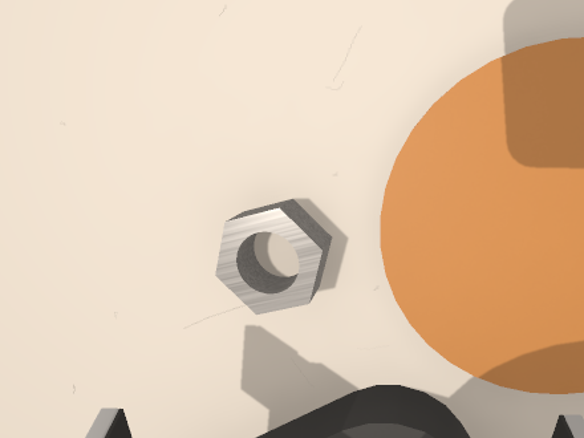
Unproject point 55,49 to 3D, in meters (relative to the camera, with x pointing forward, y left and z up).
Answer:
(0.142, 0.063, 0.045)

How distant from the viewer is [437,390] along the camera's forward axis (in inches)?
5.31

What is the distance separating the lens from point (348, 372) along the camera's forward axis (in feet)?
0.461

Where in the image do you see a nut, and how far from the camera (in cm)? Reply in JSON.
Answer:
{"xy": [254, 275], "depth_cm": 13.3}

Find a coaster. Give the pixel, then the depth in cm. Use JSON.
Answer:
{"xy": [574, 215], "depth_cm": 11.2}

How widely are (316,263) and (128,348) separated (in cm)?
7.5

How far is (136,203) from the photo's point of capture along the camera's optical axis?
146mm

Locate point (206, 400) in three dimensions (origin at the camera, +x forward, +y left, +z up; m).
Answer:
(0.155, 0.027, -0.057)

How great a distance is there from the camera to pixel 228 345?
0.149m

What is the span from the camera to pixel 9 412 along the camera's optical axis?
6.95 inches

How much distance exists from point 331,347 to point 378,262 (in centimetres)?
3.0

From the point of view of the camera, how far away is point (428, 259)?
0.124 m

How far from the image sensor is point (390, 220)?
0.124 meters

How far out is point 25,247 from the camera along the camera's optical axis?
0.522ft

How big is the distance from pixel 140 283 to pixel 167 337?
0.019m
